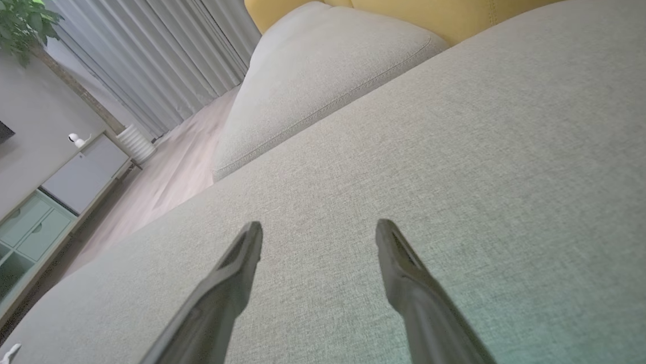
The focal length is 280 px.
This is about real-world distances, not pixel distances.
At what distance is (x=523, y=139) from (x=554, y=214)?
2.53 inches

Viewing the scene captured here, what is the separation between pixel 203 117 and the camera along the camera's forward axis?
10.256 feet

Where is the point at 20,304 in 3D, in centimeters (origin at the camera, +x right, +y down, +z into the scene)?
(-185.9, 74.3, 153.4)

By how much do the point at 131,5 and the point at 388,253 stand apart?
4082mm

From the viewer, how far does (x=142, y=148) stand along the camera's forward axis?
9.973ft

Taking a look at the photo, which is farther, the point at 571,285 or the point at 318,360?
the point at 318,360

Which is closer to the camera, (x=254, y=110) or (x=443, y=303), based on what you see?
(x=443, y=303)

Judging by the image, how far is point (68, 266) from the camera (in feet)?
5.89

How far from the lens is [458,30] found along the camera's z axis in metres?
0.54

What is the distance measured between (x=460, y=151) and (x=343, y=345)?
0.15m

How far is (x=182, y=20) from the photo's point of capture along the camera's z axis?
316.7cm

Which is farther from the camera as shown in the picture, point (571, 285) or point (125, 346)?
point (125, 346)

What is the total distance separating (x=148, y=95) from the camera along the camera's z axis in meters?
3.52

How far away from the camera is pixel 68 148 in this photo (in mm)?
2555

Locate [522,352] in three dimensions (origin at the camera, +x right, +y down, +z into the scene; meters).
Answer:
(0.082, 0.069, 0.109)

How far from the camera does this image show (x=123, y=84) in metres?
3.42

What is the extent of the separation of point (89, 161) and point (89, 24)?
1.84 metres

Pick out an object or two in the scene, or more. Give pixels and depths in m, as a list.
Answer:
- cabinet (12, 229): 1.589 m
